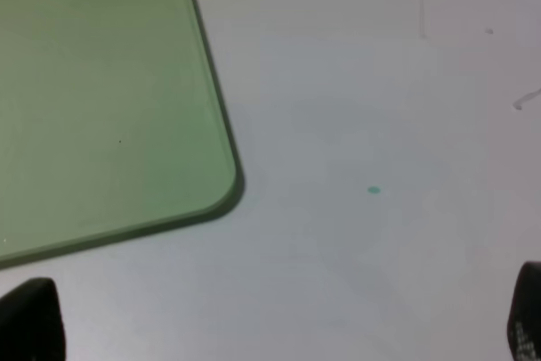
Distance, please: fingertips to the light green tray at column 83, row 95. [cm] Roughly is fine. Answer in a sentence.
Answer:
From the fingertips, the distance to the light green tray at column 83, row 95 comes to 39 cm.
